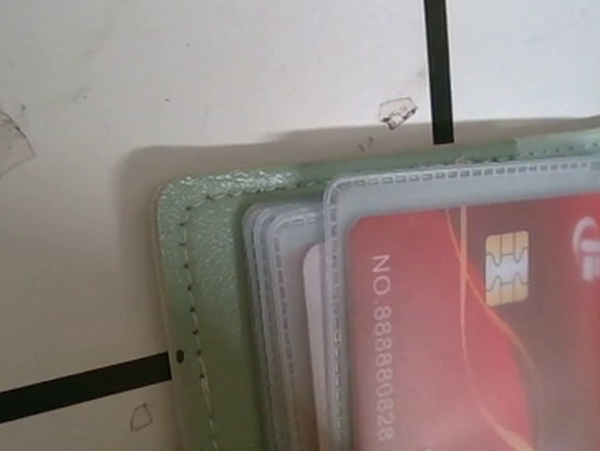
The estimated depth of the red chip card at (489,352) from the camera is 98 millimetres.
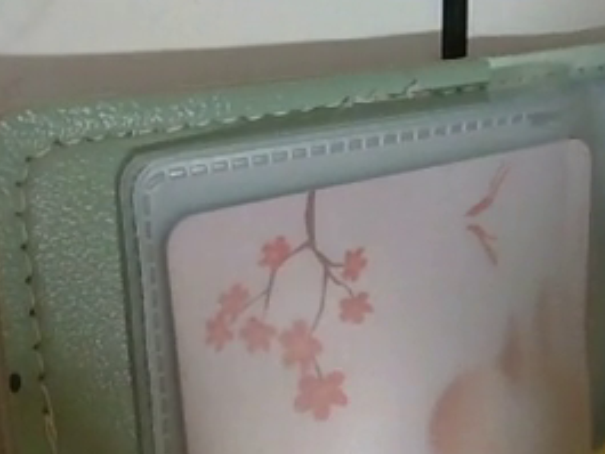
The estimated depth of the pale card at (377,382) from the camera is 97 millimetres.
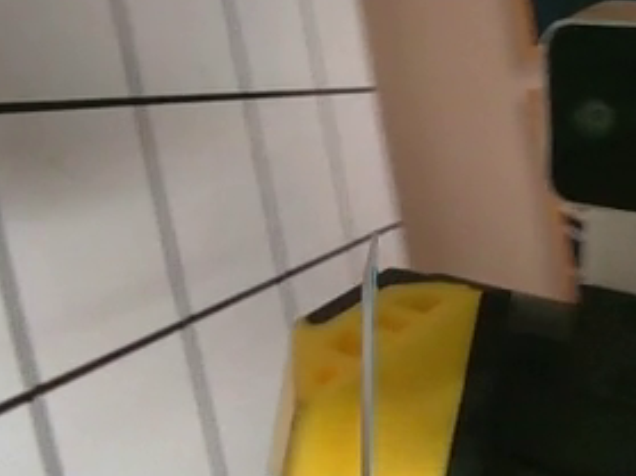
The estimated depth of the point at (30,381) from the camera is 316 millimetres.
